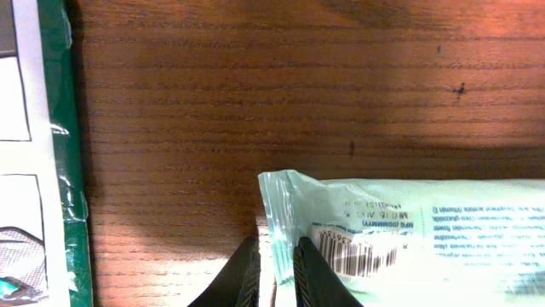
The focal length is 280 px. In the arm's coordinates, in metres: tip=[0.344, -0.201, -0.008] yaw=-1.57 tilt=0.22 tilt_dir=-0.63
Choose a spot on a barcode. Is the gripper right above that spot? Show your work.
Barcode: pixel (367, 254)
Going straight down, the gripper lands at: (271, 251)
Gap right in the picture ~ 0.029 m
Gap up in the picture ~ 0.004 m
Picture right, in the arm's axes = (cos(yaw), sin(yaw)) = (cos(-1.57), sin(-1.57)) = (0.001, -1.000)
Picture up, in the arm's axes = (-sin(yaw), cos(yaw)) = (1.000, 0.001)
Move = gap right * picture right + gap up * picture up = 0.029 * (0.001, -1.000) + 0.004 * (1.000, 0.001) = (0.004, -0.029) m
New position = tip + move = (0.344, -0.201) + (0.004, -0.029) = (0.348, -0.230) m
Distance to move = sqrt(0.004**2 + (-0.029)**2) = 0.029 m
Lined up (within 0.02 m)? 0.029 >= 0.02, so no
